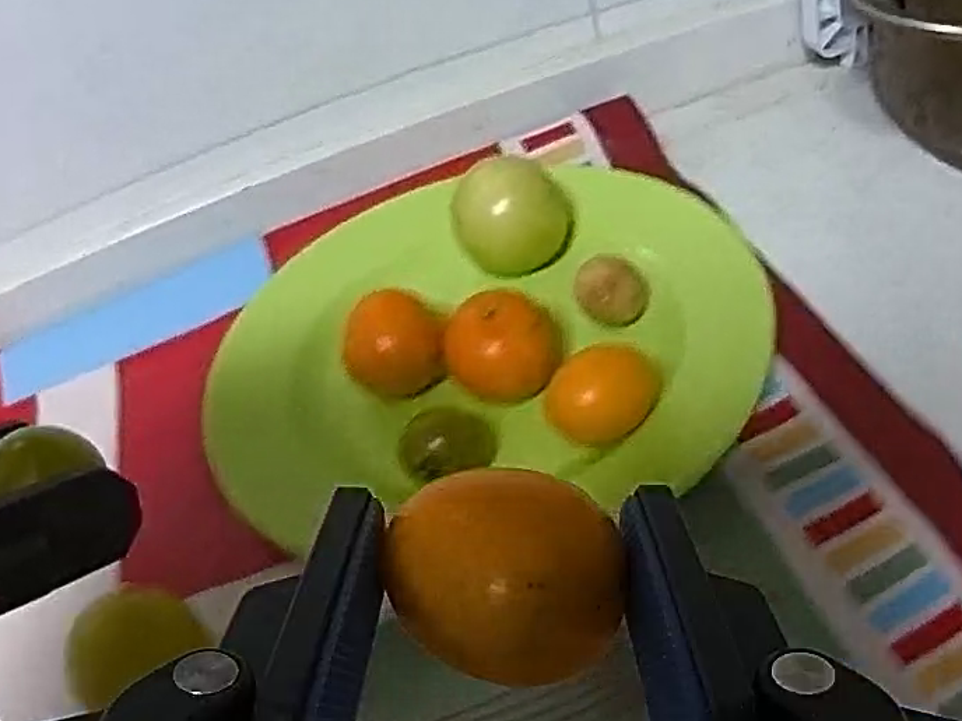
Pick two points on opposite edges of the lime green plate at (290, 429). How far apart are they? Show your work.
Physical size ≈ 22.0 cm
Opposite edges: (205, 391), (772, 313)
Size in pixels = √((772 − 205)² + (391 − 313)²) = 572 px
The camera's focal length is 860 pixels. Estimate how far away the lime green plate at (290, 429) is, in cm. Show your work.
Distance = focal length × physical size ÷ size in pixels = 860 × 22.0 ÷ 572 = 33.1 cm
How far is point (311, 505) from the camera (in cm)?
28.1
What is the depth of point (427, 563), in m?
0.106
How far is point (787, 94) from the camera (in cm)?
45.6
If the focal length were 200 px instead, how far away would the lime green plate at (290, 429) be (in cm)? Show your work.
Distance = focal length × physical size ÷ size in pixels = 200 × 22.0 ÷ 572 = 7.7 cm
